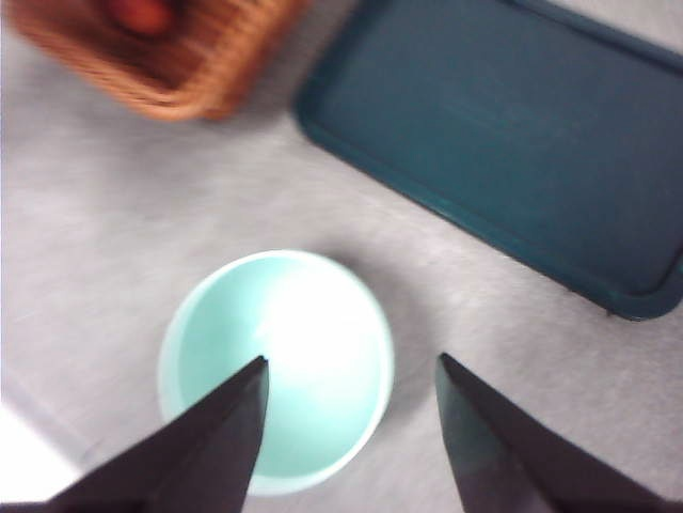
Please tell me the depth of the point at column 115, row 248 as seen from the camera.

34.1 centimetres.

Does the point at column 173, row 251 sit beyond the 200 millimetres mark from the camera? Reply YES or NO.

YES.

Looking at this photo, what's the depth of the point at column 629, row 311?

26.8 centimetres.

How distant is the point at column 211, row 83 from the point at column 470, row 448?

25.8 centimetres.

